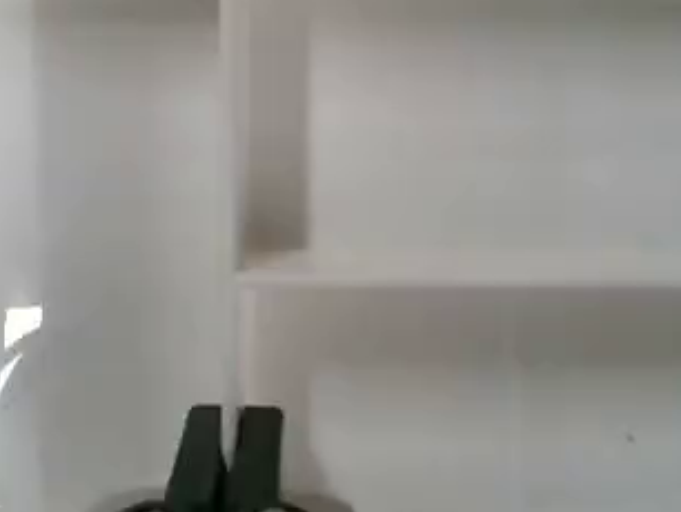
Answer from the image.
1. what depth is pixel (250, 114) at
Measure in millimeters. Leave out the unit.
174
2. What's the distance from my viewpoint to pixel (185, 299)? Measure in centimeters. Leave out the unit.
17.6
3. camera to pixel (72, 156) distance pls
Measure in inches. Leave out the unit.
6.8
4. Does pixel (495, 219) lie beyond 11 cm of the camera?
Yes.
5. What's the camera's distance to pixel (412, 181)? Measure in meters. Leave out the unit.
0.176
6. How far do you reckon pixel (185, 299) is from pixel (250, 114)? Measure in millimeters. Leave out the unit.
40
